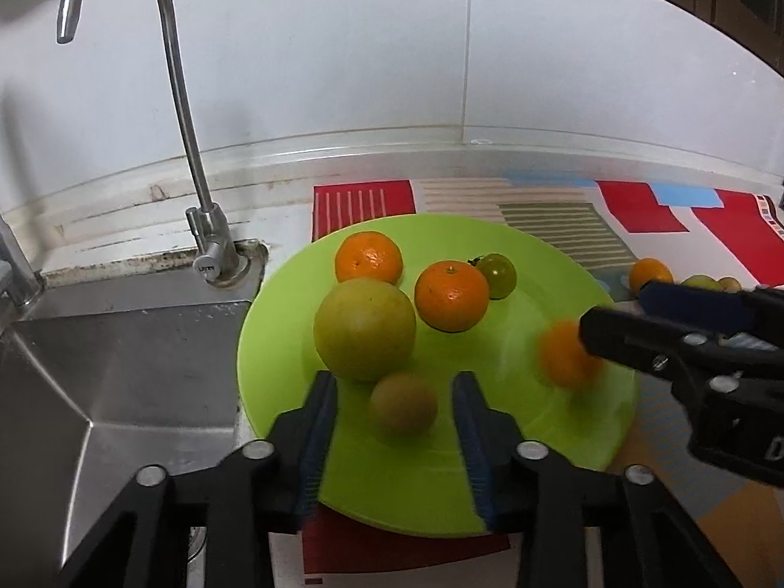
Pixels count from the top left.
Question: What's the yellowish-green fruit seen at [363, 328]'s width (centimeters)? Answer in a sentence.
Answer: From the image, the width of the yellowish-green fruit seen at [363, 328] is estimated at 4.7 cm.

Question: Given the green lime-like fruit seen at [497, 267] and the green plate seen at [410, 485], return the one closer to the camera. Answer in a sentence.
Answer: Between the green plate seen at [410, 485] and the green lime-like fruit seen at [497, 267], the nearer to the camera turns out to be the green plate.

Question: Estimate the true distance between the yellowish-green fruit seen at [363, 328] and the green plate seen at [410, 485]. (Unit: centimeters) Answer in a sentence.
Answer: The 3D distance between the yellowish-green fruit seen at [363, 328] and the green plate seen at [410, 485] comes to 7.1 cm.

